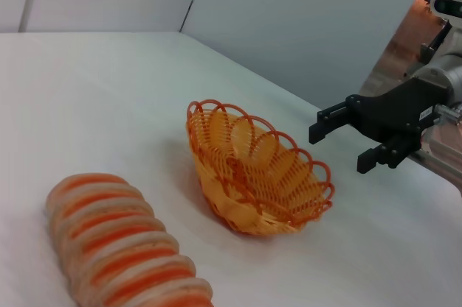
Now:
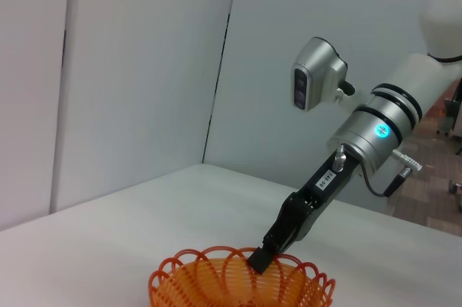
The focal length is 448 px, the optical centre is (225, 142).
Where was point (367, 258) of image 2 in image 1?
[315, 151]
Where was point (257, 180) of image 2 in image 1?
[230, 62]
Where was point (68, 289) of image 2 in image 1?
[32, 101]
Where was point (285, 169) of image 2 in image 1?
[260, 60]
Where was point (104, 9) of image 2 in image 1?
out of view
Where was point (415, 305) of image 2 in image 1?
[347, 196]
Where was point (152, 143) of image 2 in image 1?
out of view
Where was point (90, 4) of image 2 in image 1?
out of view
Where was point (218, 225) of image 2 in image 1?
[186, 90]
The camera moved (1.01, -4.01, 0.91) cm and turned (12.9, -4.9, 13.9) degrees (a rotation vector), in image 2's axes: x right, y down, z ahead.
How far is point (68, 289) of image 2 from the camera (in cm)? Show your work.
Match in image 1: (32, 101)
Lens distortion: small
With the camera's turn undone = (32, 101) rotated by (-12.9, 4.9, -13.9) degrees = (81, 244)
Shift in y = 244 - 289 = -45 px
Pixels from centre = 244 - 142 = 102 px
Depth = (focal length × move down - pixels from centre × move ahead) / shift = (448 × (-4.01) - 102 × 0.91) / (-45) = (-1796.48 - 92.82) / (-45) = -1889.3 / (-45) = 42.0 cm
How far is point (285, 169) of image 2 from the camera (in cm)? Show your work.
Match in image 1: (260, 60)
Lens distortion: small
With the camera's turn undone = (260, 60) rotated by (-12.9, 4.9, -13.9) degrees = (289, 150)
Shift in y = 150 - 169 = -19 px
Pixels from centre = 150 - 142 = 8 px
Depth = (focal length × move down - pixels from centre × move ahead) / shift = (448 × (-4.01) - 8 × 0.91) / (-19) = (-1796.48 - 7.28) / (-19) = -1803.76 / (-19) = 94.9 cm
